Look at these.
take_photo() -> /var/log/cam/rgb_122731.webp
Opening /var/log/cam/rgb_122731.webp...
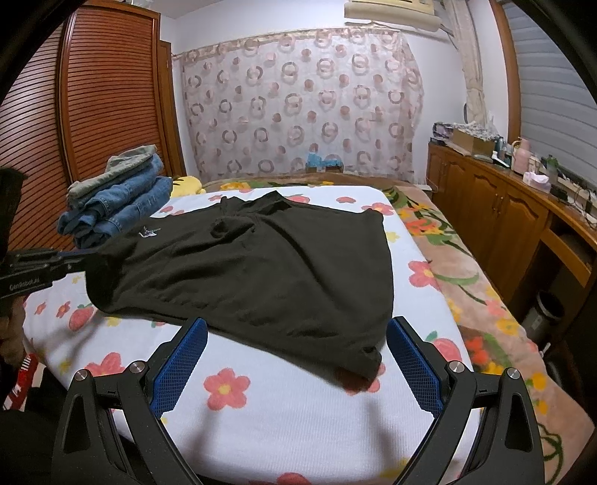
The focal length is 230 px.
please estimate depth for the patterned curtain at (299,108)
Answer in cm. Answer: 173.8
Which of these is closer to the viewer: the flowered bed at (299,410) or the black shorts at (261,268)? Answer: flowered bed
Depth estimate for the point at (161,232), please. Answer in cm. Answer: 33.6
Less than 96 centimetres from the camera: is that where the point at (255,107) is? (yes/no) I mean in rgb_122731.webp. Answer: no
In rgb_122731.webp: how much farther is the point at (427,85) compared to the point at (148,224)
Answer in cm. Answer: 101.7
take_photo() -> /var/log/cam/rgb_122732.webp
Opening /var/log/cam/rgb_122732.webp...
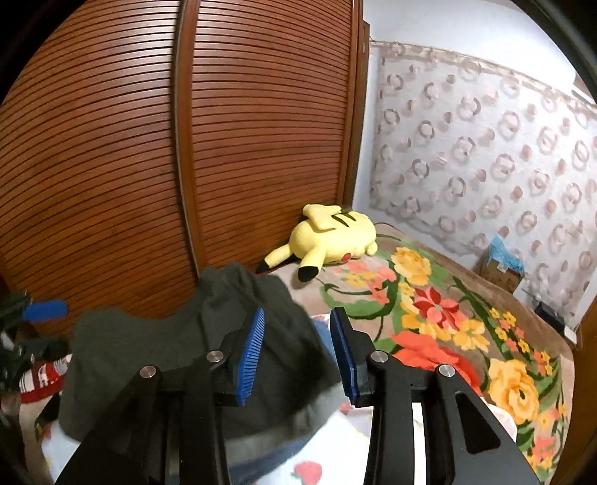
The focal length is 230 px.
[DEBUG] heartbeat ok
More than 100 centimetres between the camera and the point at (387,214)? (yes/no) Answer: yes
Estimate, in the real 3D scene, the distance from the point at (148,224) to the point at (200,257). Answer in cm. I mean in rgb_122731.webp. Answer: 20.2
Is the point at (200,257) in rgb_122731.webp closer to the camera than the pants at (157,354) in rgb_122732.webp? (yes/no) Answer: no
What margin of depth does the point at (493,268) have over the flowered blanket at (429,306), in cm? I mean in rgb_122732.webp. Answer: 31.6
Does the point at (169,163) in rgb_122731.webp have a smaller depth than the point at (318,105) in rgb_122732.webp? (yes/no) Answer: no
